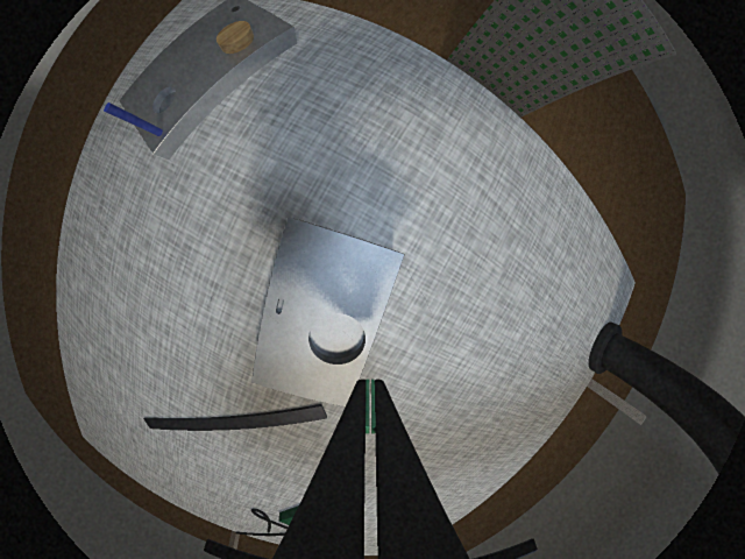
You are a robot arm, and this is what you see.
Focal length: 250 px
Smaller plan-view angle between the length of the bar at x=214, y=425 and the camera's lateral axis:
13°
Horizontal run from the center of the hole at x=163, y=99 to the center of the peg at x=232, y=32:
3 inches
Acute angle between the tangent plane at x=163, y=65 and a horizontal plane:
0°
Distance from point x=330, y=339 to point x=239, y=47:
10 inches
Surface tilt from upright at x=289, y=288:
90°
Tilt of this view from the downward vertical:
14°
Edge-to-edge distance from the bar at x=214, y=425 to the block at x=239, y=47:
10 inches
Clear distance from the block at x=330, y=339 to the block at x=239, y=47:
5 inches
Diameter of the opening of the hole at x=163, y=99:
1 inch
